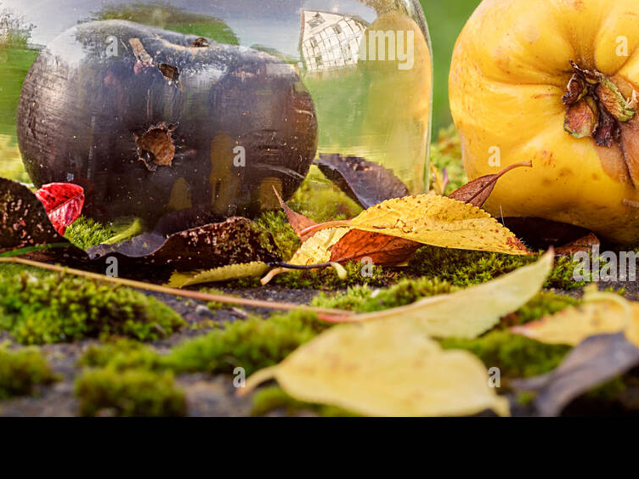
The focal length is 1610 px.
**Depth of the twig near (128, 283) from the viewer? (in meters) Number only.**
0.395

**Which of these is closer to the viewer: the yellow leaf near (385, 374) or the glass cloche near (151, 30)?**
yellow leaf

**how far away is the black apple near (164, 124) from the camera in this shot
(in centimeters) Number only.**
43.2

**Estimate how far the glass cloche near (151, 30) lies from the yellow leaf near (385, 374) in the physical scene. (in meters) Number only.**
0.150

